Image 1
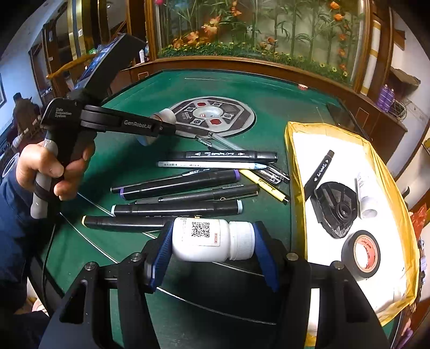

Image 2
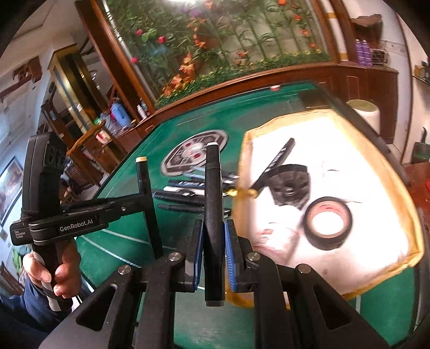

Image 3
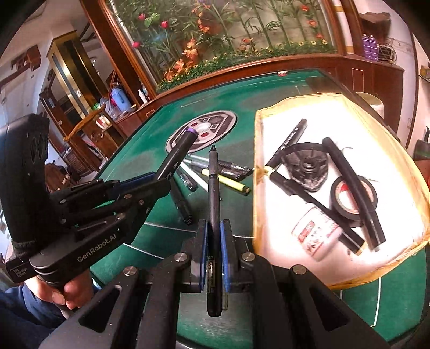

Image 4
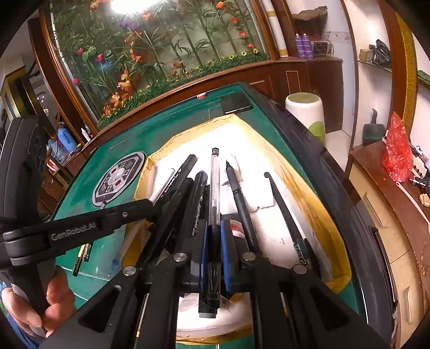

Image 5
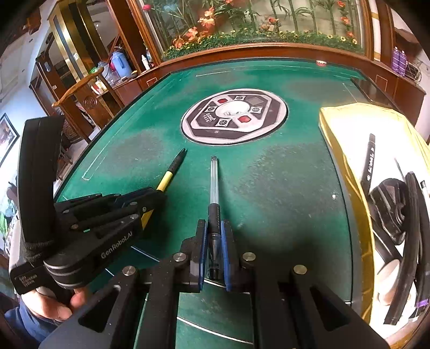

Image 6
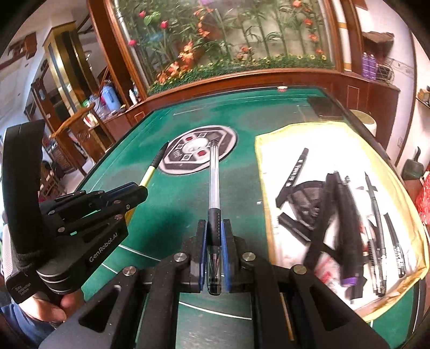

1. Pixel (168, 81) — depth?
around 1287 millimetres
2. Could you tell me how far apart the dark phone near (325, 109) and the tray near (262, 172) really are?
around 338 millimetres
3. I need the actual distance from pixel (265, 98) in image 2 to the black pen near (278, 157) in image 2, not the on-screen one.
around 391 millimetres
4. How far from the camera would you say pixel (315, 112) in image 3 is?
around 245 millimetres
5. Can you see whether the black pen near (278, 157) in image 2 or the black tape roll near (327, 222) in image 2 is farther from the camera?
the black pen
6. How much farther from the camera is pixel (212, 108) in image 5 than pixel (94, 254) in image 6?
219 millimetres
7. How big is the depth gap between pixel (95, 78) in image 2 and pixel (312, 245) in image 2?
around 3081 millimetres
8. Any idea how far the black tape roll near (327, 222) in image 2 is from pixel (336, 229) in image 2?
around 14 millimetres
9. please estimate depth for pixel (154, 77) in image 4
around 1140 millimetres
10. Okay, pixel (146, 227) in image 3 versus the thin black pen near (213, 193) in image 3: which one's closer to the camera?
the thin black pen near (213, 193) in image 3
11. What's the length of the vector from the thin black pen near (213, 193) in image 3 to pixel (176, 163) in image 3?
around 60 millimetres
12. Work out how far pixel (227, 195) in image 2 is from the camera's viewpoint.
around 257 millimetres
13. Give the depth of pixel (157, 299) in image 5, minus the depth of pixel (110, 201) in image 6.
-91 millimetres
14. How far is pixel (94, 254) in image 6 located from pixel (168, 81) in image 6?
around 1581 millimetres
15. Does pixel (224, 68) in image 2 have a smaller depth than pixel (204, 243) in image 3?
no
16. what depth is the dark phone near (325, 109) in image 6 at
around 352 millimetres
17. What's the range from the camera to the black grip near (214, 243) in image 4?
around 112 millimetres
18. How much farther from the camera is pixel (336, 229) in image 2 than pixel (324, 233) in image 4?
44 millimetres
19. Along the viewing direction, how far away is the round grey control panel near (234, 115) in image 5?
around 264 millimetres
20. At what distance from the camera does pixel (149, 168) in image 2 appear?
around 473 millimetres
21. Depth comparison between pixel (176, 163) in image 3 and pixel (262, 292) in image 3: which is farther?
pixel (176, 163) in image 3
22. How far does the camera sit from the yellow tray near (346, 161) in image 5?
around 119 millimetres
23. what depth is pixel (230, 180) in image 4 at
around 172 millimetres
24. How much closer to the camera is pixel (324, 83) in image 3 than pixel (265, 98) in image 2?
182 millimetres
